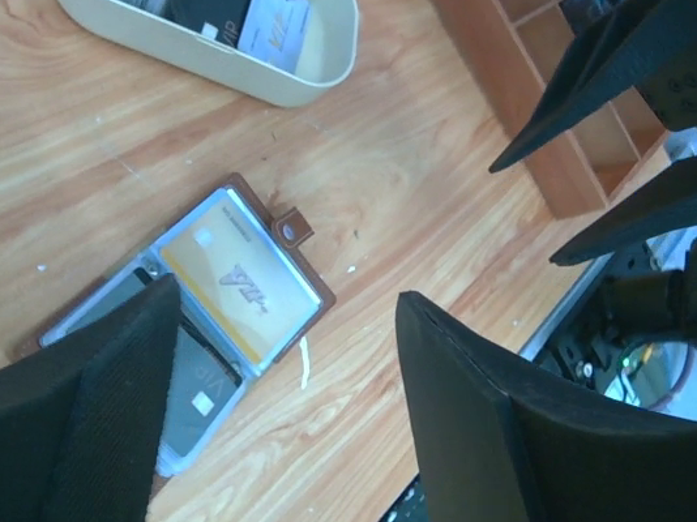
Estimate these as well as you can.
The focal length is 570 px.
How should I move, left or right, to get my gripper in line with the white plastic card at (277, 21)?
Left
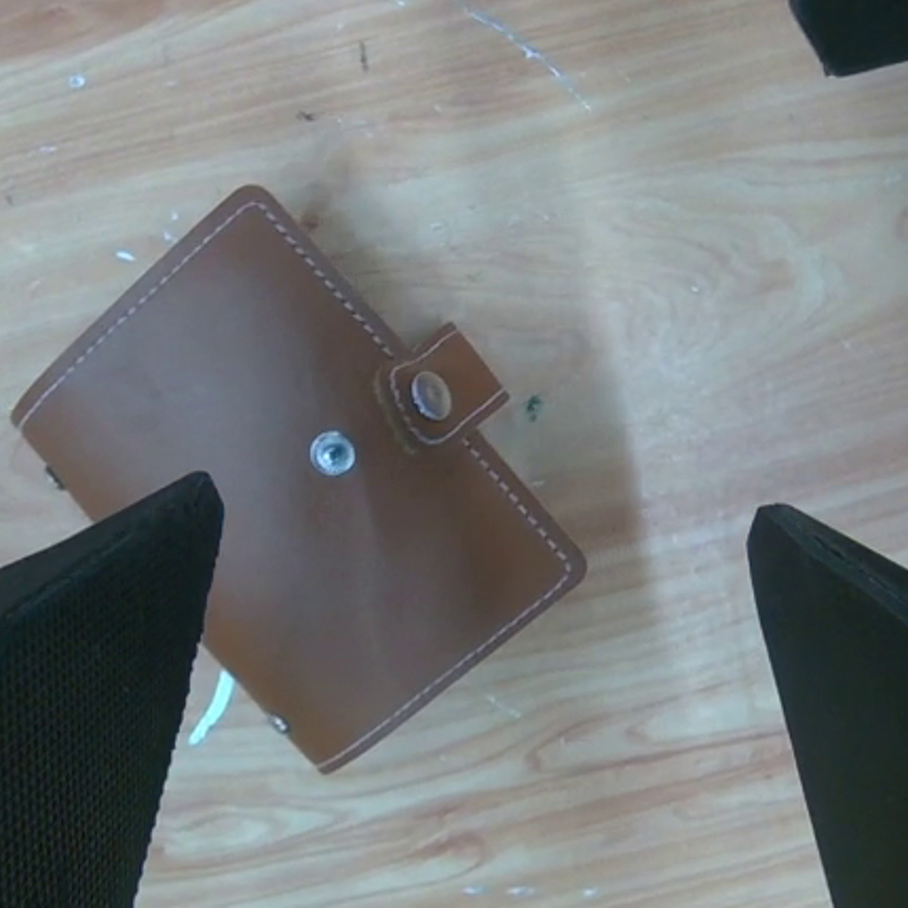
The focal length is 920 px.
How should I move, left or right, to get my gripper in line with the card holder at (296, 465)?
Left
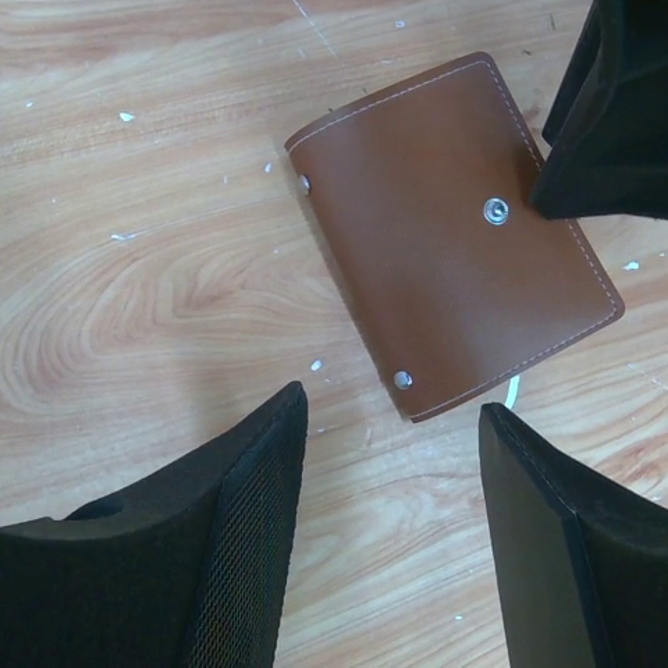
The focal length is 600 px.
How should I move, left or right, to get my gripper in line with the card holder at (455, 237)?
Right
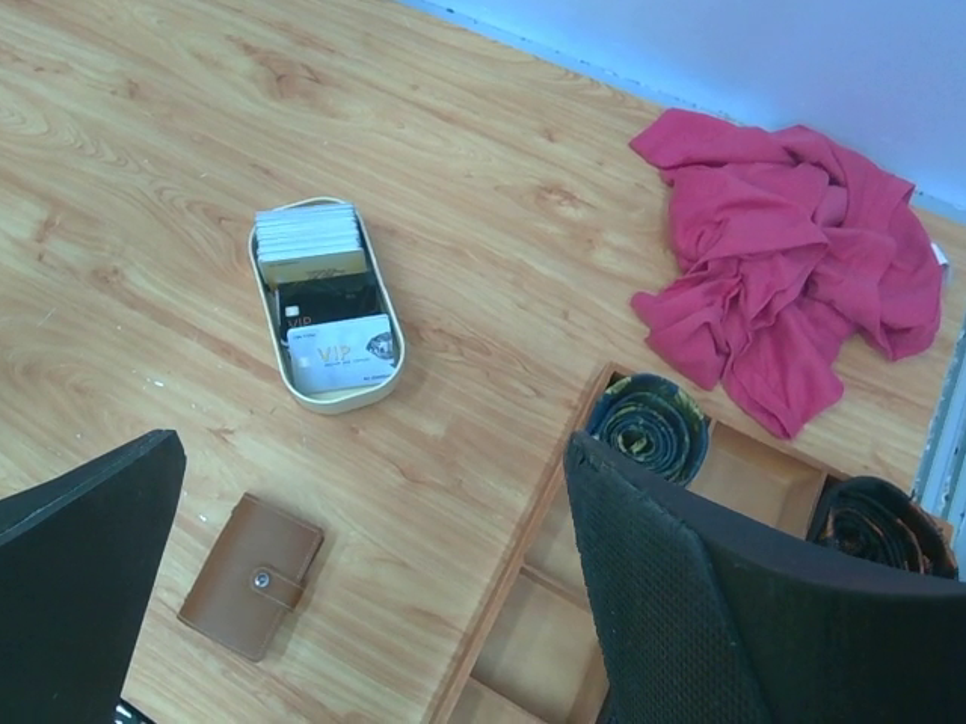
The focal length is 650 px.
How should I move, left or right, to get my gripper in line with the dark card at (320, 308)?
Left
